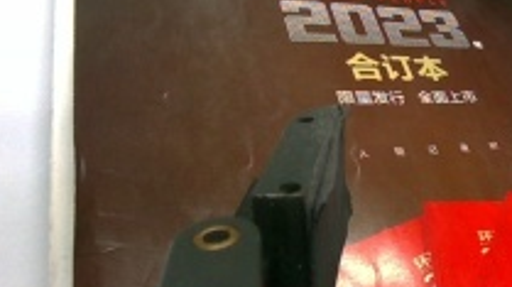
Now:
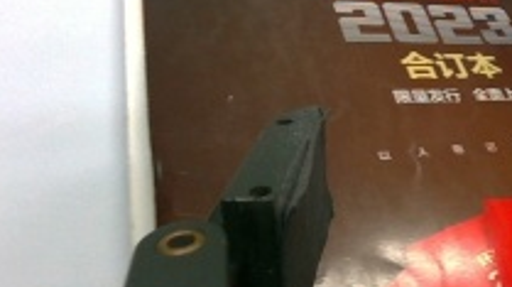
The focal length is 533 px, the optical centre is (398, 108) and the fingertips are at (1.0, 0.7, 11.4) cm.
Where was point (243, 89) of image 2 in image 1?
[180, 86]
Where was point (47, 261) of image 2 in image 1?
out of view
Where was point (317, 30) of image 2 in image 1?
[261, 28]
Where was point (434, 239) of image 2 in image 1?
[371, 241]
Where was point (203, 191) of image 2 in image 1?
[130, 189]
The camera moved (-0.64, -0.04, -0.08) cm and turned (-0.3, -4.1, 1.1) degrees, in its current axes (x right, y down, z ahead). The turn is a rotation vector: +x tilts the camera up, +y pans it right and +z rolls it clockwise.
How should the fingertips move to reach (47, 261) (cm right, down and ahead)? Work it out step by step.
Match in image 1: out of view, so can't triangulate
Depth by eye: about 12.4 cm
Right of the camera = (x - centre x) * depth / focal length = (47 - 398) * 12.4 / 533 = -8.2 cm
Down from the camera = (y - centre y) * depth / focal length = (261 - 108) * 12.4 / 533 = 3.6 cm
Offset = (right, down, depth) - fingertips = (-8.2, 3.6, 12.4) - (1.0, 0.7, 11.4) = (-9.2, 2.9, 1.0) cm
Between the fingers? no
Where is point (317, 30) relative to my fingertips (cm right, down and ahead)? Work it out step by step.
Match in image 1: (261, 28)
Lens distortion: small
Corrected for the turn = (261, 28) rotated by (0.3, 4.1, -1.1) degrees = (299, 29)
Shift in x = 299 - 317 = -18 px
Pixels from centre = 299 - 398 = -99 px
Depth = (focal length * move right - pixels from centre * move ahead) / shift = (533 * (-0.64) - (-99) * (-0.08)) / (-18) = (-341.12 - 7.92) / (-18) = -349.04 / (-18) = 19.4 cm
Right of the camera = (x - centre x) * depth / focal length = (317 - 398) * 19.4 / 533 = -2.9 cm
Down from the camera = (y - centre y) * depth / focal length = (30 - 108) * 19.4 / 533 = -2.8 cm
Offset = (right, down, depth) - fingertips = (-2.9, -2.8, 19.4) - (1.0, 0.7, 11.4) = (-3.9, -3.5, 8.0) cm
Between the fingers? no
